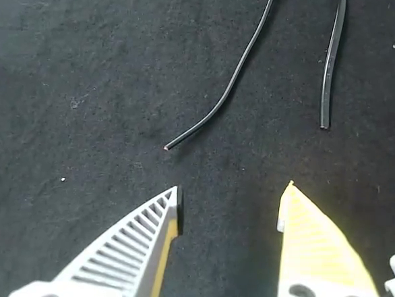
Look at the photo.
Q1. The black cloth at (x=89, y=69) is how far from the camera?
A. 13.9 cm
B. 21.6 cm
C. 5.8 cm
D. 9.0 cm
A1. B.

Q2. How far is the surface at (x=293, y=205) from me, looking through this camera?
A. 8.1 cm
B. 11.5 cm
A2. B.

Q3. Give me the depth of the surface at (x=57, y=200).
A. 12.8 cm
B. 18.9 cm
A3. B.

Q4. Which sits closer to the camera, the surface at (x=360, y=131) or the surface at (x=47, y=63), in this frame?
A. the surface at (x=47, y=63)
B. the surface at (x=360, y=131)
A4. B.

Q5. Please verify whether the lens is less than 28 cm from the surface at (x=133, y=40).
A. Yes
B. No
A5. A.

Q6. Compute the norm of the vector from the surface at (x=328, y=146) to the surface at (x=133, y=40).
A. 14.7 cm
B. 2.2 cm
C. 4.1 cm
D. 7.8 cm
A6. A.

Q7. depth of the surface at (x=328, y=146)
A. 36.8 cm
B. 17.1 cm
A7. B.

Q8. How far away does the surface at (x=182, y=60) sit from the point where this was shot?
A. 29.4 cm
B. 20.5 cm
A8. B.

